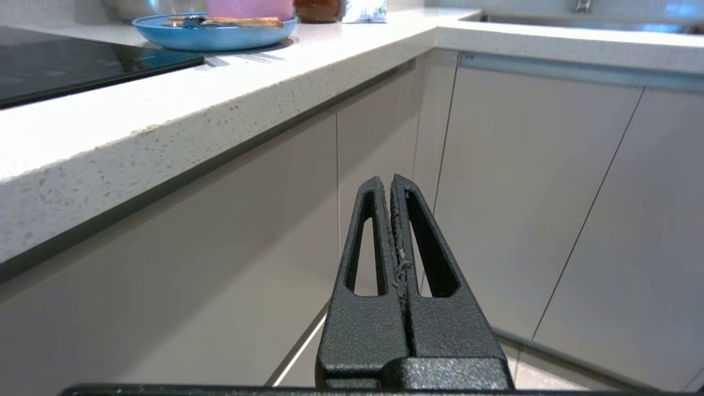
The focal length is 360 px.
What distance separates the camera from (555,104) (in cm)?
66.6

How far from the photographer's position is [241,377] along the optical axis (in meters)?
0.446

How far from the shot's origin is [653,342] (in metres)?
0.804

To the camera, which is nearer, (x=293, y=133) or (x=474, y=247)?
(x=293, y=133)

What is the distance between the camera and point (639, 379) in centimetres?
87.1

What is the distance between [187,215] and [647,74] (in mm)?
717

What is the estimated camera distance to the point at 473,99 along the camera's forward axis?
73.5cm

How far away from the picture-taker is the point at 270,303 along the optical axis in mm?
461

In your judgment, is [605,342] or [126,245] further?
[605,342]

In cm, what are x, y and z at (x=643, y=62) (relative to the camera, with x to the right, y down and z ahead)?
(46.4, -22.3, 56.4)

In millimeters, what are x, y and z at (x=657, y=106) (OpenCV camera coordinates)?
(513, -161, 594)

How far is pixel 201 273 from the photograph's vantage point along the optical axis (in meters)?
0.339

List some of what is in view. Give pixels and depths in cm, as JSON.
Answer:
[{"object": "plate", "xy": [214, 37], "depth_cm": 42.2}, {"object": "chopsticks", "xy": [236, 22], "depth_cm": 44.1}]

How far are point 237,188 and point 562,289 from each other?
827 mm

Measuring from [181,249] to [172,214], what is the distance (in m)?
0.035

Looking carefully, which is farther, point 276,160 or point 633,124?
point 633,124

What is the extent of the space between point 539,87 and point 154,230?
0.678 m

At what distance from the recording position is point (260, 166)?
377mm
